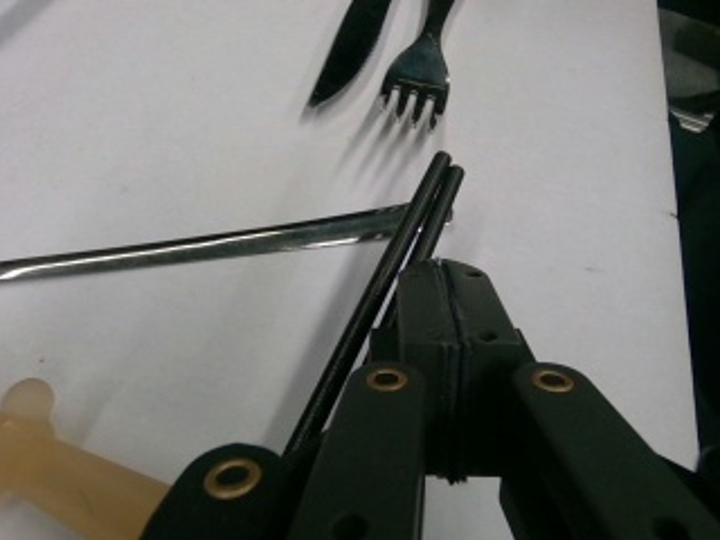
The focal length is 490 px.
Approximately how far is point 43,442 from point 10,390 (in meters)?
0.017

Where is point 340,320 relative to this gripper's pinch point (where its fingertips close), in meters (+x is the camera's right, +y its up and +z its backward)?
(-0.023, -0.006, -0.020)

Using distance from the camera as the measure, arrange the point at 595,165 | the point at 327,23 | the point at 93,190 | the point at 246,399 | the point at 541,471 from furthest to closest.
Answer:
the point at 327,23
the point at 595,165
the point at 93,190
the point at 246,399
the point at 541,471

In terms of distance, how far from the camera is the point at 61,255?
0.437 feet

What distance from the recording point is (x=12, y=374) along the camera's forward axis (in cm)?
11.8

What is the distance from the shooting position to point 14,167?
0.145 metres

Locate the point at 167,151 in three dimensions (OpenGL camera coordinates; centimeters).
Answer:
(-5.9, 3.6, -15.4)

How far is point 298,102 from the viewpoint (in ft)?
0.560

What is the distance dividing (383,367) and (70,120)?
0.452 ft

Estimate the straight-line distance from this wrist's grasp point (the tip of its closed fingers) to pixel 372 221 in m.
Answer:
0.044

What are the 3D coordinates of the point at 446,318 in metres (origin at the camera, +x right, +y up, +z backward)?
(0.015, -0.008, -0.084)

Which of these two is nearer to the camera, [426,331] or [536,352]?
[426,331]

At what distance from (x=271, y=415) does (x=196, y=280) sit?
0.042 metres

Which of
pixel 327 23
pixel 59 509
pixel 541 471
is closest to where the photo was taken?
pixel 541 471

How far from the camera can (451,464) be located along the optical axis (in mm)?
76

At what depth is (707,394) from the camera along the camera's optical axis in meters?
0.199

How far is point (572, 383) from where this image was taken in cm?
6.7

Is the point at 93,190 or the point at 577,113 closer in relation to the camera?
the point at 93,190

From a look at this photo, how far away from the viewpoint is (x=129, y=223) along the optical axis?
0.460ft

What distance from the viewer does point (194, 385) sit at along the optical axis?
0.121m

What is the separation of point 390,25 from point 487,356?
0.166 m

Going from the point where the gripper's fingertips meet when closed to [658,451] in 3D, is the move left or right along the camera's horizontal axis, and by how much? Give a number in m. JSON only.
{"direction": "right", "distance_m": 0.061}

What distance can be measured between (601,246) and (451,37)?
0.350 ft

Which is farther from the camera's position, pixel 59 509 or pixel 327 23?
pixel 327 23

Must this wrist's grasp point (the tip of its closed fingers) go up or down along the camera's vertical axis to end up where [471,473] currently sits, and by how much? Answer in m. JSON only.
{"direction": "down", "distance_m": 0.025}

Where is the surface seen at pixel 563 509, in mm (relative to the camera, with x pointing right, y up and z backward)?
(23, -27, -53)

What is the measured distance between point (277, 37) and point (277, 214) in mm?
81
